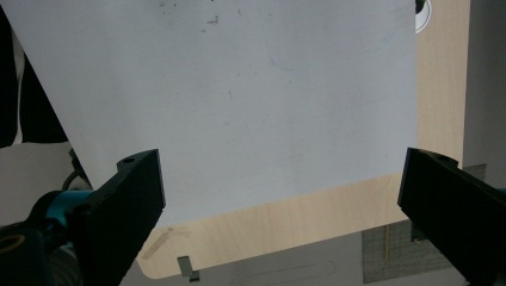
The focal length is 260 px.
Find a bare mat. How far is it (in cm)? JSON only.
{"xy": [251, 107], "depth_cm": 37.2}
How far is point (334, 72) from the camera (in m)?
0.365
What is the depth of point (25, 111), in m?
0.471
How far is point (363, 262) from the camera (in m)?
1.485
